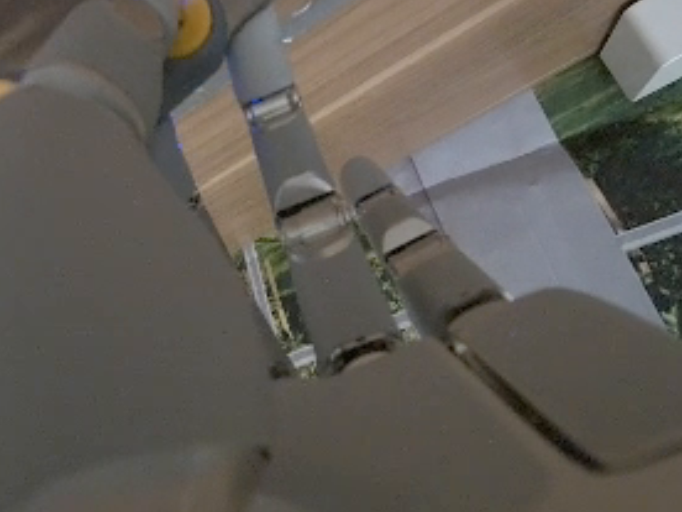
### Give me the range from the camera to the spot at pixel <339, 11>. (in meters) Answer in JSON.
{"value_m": 0.251}

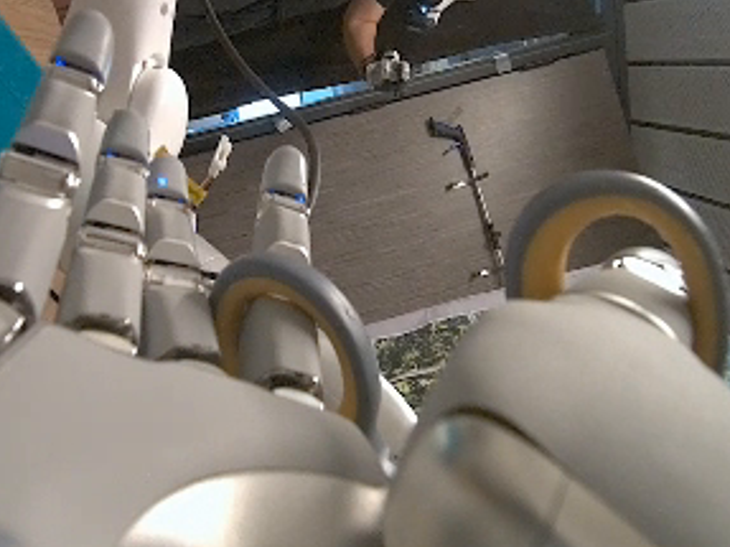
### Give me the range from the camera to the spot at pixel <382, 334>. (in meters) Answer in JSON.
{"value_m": 1.137}

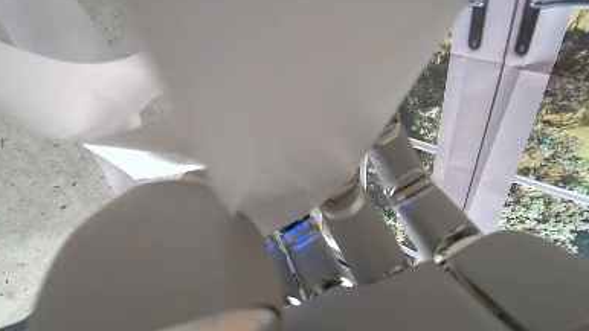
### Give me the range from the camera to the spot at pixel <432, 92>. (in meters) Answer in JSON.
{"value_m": 0.451}

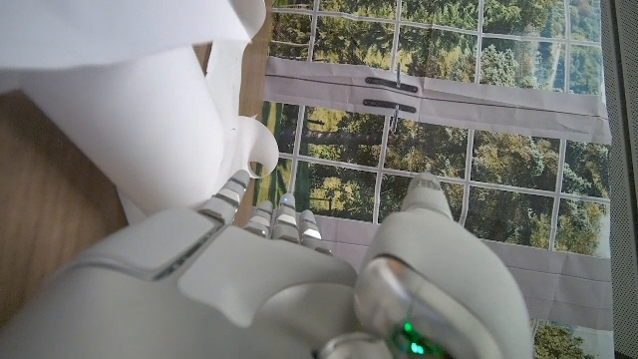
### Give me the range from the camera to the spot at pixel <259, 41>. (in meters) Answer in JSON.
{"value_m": 0.446}

